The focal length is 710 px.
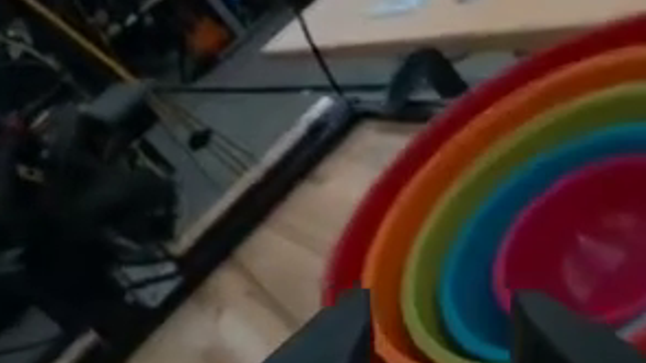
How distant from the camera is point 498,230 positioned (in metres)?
0.396

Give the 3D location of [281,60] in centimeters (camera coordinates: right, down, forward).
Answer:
(-7.2, -21.6, 128.2)

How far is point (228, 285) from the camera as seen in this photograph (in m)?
0.760

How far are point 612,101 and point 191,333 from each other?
0.495 meters

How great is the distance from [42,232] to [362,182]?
307mm

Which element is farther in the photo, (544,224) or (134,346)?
(134,346)

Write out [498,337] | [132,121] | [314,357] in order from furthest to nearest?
1. [132,121]
2. [498,337]
3. [314,357]

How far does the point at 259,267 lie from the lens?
0.740 m

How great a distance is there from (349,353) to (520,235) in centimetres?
32.1

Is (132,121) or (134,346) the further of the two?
(132,121)

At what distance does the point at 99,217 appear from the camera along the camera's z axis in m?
0.655

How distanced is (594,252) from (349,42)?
685 mm

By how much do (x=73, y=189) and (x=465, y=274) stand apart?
401 millimetres

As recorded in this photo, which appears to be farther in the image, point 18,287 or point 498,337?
point 18,287

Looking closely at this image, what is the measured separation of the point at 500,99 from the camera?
0.443m

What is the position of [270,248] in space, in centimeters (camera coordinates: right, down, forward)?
(-5.4, 7.2, 76.3)

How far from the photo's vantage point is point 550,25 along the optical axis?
625 millimetres

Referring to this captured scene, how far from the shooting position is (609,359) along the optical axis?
3.04 inches

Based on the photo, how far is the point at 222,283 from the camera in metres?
0.774

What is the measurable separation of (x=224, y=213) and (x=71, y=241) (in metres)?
0.227

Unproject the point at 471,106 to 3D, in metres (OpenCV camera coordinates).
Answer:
(0.096, -0.048, 0.449)

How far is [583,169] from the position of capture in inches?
15.13

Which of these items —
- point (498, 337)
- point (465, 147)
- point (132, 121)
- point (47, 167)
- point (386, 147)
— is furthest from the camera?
point (132, 121)
